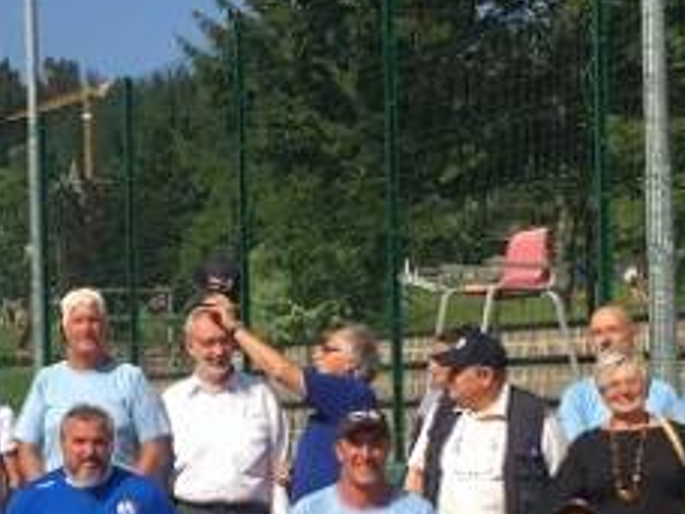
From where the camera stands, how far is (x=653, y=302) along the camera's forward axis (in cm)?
837

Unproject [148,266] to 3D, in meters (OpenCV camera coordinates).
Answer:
(-1.71, 0.08, 13.58)

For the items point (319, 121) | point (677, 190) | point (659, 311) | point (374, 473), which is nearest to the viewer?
point (374, 473)

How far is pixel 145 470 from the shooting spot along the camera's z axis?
5461 mm

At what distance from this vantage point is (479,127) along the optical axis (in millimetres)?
11113

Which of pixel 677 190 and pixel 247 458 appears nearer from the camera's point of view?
pixel 247 458

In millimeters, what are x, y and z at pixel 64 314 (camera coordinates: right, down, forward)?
(-1023, 208, 5628)

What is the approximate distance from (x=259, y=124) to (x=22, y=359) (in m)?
5.71

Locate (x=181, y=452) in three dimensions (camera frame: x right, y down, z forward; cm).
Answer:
(-58, 71, 556)

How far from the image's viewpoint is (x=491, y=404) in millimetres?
5186

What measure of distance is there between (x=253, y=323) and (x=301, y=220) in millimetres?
1110

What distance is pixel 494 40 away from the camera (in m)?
11.2

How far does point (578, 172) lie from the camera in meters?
10.4

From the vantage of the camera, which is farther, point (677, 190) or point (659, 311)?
point (677, 190)

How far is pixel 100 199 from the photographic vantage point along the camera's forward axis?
14.4 metres

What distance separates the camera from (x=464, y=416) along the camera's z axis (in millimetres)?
5257

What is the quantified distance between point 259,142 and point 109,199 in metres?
2.51

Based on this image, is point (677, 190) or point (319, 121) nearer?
point (677, 190)

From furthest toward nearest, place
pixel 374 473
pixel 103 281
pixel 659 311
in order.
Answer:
pixel 103 281, pixel 659 311, pixel 374 473

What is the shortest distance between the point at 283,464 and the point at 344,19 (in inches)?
254

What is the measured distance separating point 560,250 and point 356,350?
5226mm

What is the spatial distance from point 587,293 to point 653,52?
2.50m

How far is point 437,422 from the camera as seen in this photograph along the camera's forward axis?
538 centimetres
